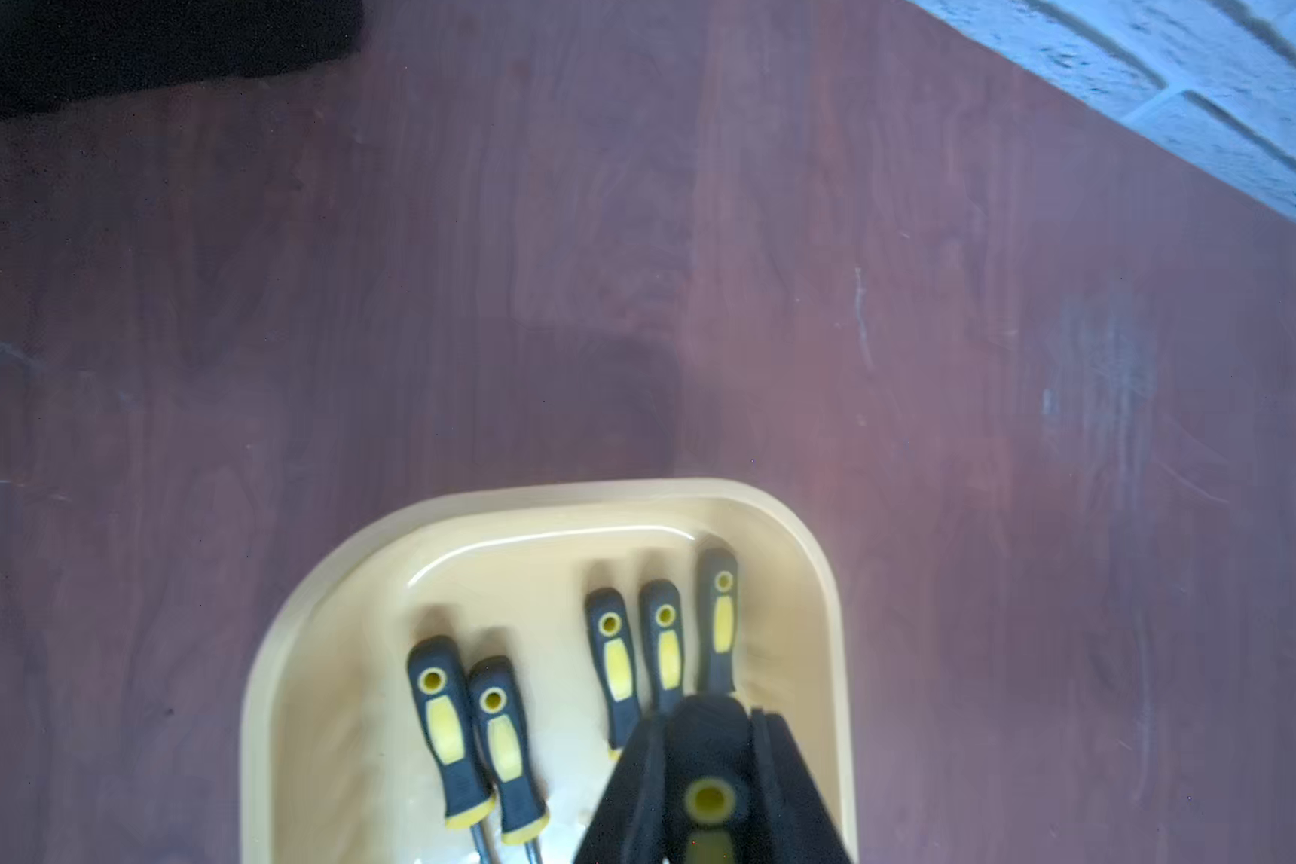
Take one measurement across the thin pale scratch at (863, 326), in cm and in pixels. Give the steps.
Actual span ≈ 5.2 cm
Edge pixels: (856, 266), (868, 368)
Apparent span = sqrt((868 - 856)^2 + (368 - 266)^2) = 103 px
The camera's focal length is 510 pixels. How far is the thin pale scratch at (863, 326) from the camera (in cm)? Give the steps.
Distance from the camera = focal length * actual span / apparent span = 510 * 5.2 / 103 = 25.7 cm
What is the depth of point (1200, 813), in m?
0.343
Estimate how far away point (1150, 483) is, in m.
0.345
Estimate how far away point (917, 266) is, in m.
0.285
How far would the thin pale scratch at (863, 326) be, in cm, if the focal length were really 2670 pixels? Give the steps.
Distance from the camera = focal length * actual span / apparent span = 2670 * 5.2 / 103 = 134.8 cm
